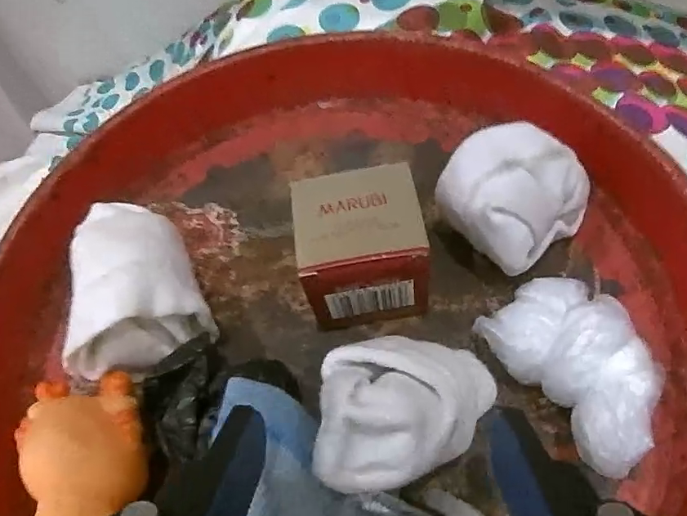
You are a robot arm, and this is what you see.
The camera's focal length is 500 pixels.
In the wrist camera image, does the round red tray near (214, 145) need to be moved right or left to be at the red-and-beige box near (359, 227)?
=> right
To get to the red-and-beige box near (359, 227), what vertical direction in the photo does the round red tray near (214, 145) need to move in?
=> down
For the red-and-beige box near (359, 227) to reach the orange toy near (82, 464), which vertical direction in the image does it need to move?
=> down
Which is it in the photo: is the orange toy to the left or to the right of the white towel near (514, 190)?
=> left
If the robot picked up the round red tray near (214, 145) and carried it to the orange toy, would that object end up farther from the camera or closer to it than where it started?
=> closer
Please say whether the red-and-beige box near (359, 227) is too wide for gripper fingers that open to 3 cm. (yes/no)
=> yes
